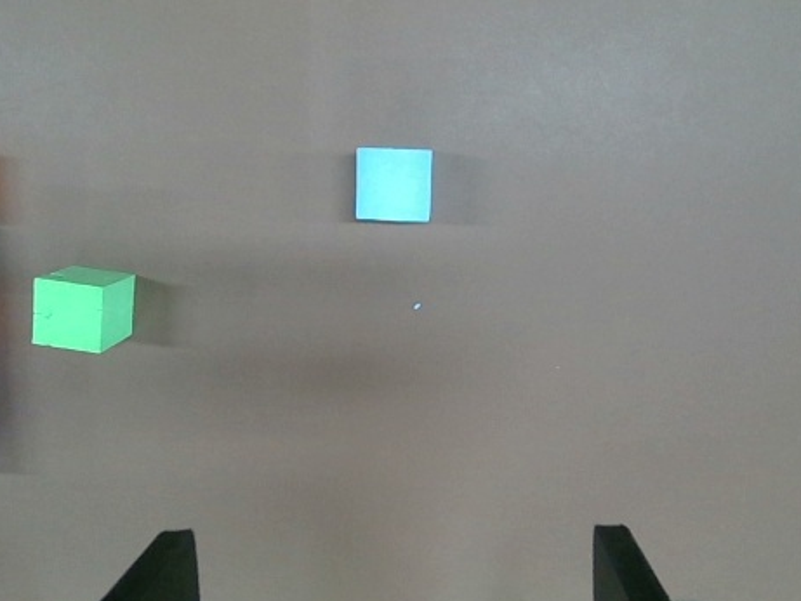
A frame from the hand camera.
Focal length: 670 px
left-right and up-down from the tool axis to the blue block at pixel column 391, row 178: Left: 1.0 inches and up: 4.3 inches
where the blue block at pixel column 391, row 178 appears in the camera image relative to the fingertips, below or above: Above
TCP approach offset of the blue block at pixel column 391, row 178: 15.8 inches
